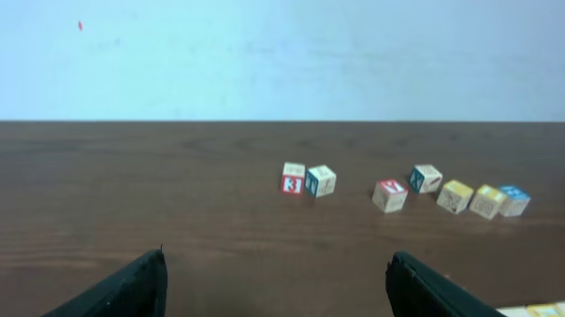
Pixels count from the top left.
left shift needed to align gripper with the wooden block at pixel [488, 199]? Answer yes or no.
no
Forward gap along the gripper's pointing direction between gripper tips and the wooden block at pixel [488, 199] (m)?
In the gripper's forward direction, the gap from the tips to the wooden block at pixel [488, 199] measures 0.263 m.
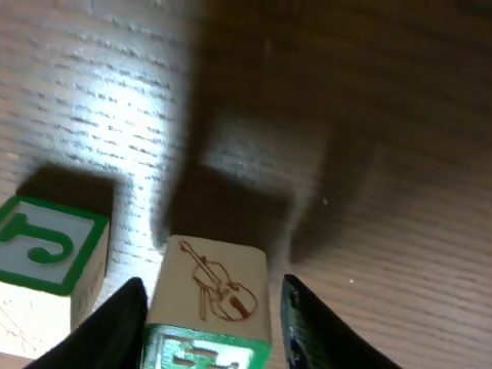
left shift needed to align gripper with the wooden block at pixel [24, 275]? Answer yes or no.
yes
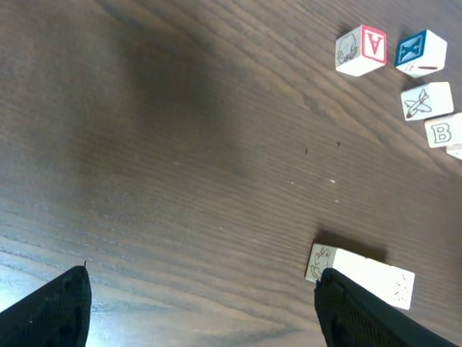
left shift needed to align gripper with the wooden block at pixel [427, 99]? Answer yes or no.
no
